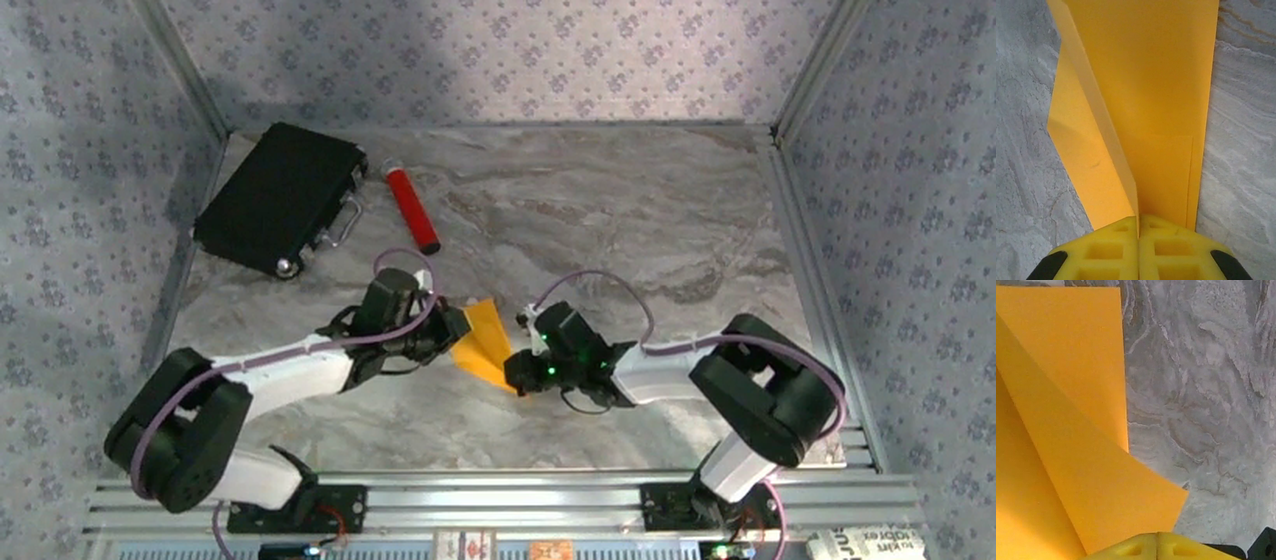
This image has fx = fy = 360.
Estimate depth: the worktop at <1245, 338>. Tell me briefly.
The scene depth at the worktop at <1245, 338> is 26.1 cm.
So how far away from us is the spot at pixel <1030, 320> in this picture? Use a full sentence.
From the lens, the spot at pixel <1030, 320> is about 13.0 cm away.
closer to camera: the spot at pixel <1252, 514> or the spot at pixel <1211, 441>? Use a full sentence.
Of the two, the spot at pixel <1252, 514> and the spot at pixel <1211, 441>, the one nearest the camera is the spot at pixel <1211, 441>.
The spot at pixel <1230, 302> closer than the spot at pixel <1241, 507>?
yes
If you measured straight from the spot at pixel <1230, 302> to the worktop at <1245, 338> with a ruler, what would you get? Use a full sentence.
The direct distance between the spot at pixel <1230, 302> and the worktop at <1245, 338> works out to 3.6 cm.
